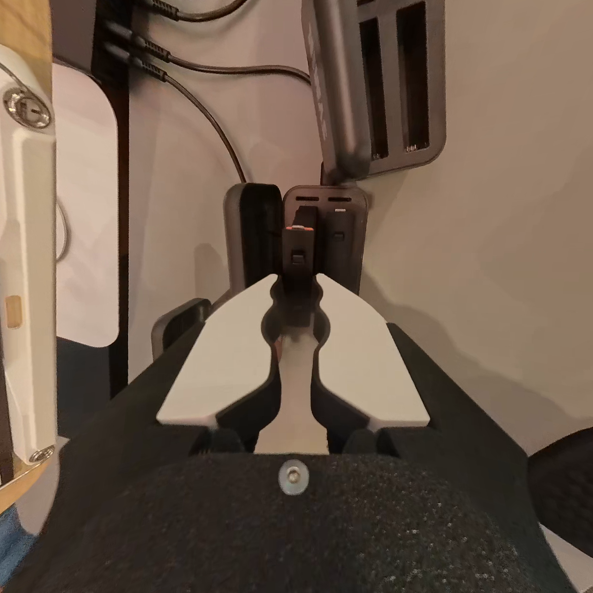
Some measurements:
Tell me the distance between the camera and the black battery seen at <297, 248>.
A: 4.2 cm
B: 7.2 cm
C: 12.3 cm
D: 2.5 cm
C

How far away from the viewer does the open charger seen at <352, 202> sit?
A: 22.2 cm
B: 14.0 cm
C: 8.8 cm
B

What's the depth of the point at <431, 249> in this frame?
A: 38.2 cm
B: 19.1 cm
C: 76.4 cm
B

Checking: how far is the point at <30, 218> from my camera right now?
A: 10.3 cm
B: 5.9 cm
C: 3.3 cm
A

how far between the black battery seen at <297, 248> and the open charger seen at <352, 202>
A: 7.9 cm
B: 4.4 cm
B

